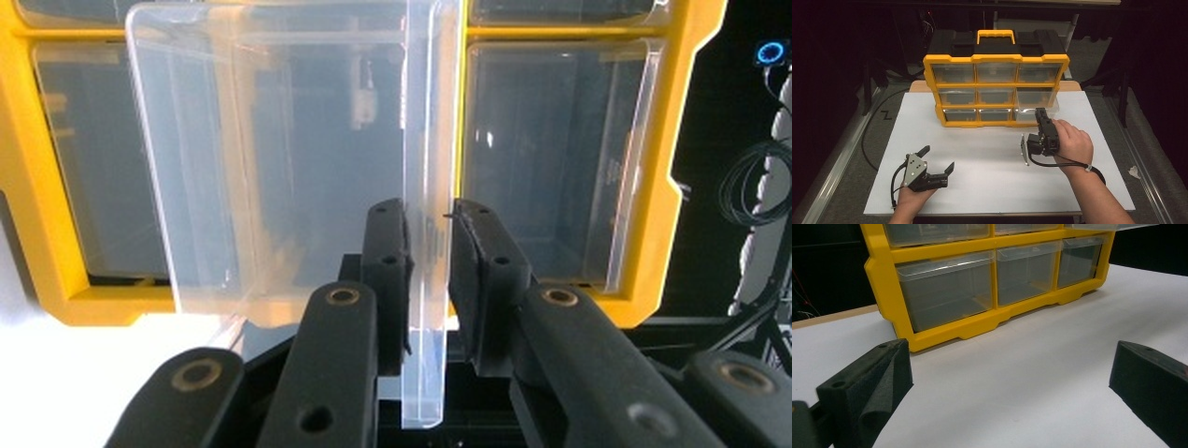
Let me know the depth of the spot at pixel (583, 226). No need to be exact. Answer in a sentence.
Its depth is about 8 inches.
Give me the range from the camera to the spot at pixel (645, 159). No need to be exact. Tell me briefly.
Approximately 7 inches.
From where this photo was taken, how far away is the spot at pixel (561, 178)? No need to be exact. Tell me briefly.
8 inches or so.
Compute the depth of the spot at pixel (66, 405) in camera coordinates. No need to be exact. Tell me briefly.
Close to 9 inches.
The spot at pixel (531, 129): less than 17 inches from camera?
Yes
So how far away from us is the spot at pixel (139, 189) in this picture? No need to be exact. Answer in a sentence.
The spot at pixel (139, 189) sits about 8 inches away.
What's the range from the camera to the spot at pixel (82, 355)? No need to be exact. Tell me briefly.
Around 9 inches.
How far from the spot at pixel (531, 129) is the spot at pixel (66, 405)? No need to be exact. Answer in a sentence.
That's roughly 11 inches.
